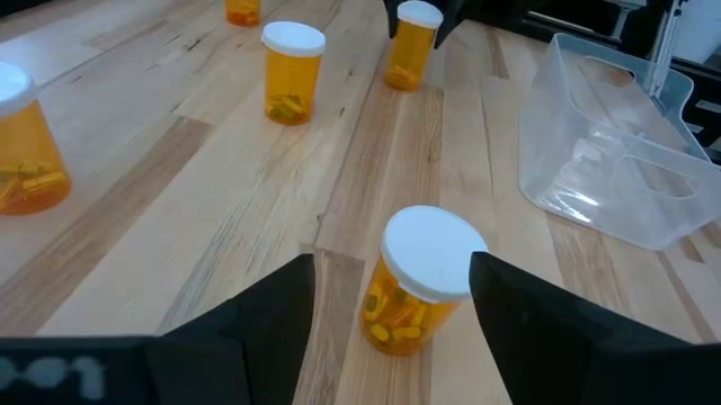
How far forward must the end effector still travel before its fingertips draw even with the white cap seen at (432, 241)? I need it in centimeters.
4.5 centimeters
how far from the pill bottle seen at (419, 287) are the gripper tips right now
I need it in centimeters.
3.6 centimeters
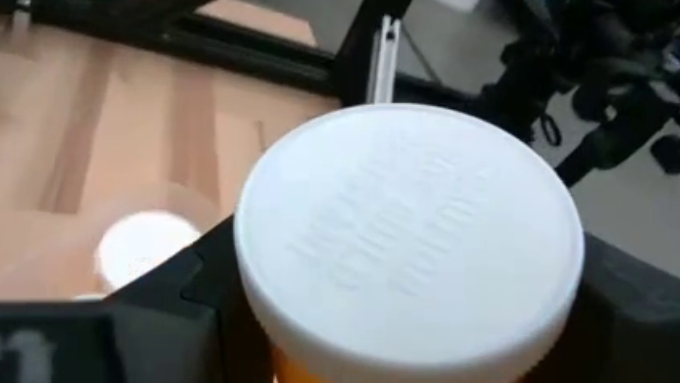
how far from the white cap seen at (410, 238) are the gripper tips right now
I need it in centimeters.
4.2 centimeters
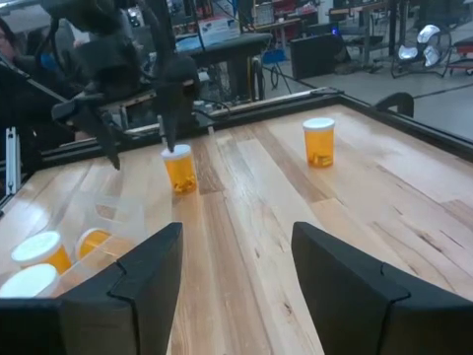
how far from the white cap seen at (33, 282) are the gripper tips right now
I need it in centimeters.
21.7 centimeters
